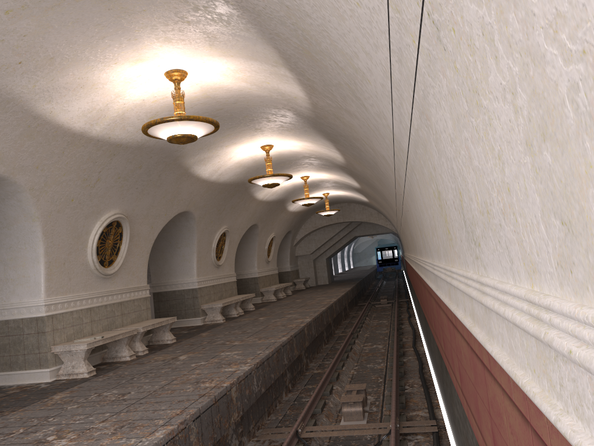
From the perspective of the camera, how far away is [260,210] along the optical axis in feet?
57.9

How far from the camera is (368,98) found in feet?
13.4

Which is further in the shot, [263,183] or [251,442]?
[263,183]

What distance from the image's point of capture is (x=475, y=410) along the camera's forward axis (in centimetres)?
267

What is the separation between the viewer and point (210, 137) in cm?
987

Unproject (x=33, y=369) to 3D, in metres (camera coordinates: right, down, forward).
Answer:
(-3.96, 2.19, 7.73)

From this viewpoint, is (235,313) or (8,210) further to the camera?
(235,313)

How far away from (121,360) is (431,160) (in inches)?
307

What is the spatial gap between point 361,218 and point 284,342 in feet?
55.1

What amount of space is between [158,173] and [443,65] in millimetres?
8974

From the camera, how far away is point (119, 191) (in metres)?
9.16

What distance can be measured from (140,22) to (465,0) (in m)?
5.00

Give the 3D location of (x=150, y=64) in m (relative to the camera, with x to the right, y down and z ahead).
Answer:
(-1.83, -1.98, 6.43)

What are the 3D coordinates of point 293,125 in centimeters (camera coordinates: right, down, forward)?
(-7, -180, 946)

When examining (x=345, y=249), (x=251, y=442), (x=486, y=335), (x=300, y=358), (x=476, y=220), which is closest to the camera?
(x=476, y=220)

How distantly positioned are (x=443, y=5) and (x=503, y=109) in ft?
1.21

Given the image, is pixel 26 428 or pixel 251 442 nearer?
pixel 26 428

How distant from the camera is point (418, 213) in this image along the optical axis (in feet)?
15.9

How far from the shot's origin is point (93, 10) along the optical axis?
16.5ft

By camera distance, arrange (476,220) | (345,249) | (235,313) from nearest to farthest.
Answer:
(476,220) < (235,313) < (345,249)

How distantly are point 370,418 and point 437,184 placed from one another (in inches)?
245

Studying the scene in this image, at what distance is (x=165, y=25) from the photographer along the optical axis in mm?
5436

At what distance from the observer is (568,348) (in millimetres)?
851
